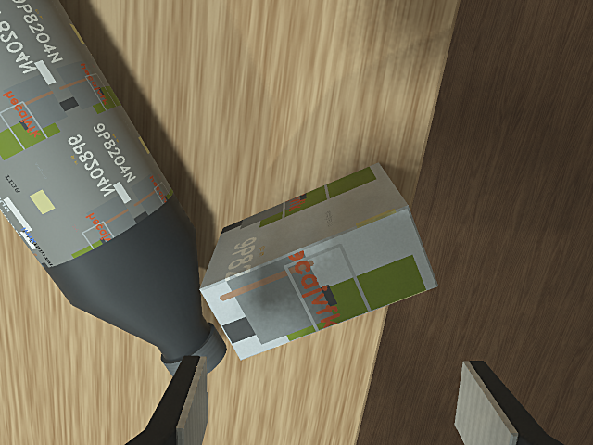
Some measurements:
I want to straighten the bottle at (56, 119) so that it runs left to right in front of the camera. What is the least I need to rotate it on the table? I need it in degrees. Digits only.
64

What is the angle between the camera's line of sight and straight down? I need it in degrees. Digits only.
21

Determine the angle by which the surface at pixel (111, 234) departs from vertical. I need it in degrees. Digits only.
63

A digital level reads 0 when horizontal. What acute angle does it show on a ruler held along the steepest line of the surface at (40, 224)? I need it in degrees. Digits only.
12

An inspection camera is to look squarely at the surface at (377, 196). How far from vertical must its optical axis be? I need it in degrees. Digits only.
90

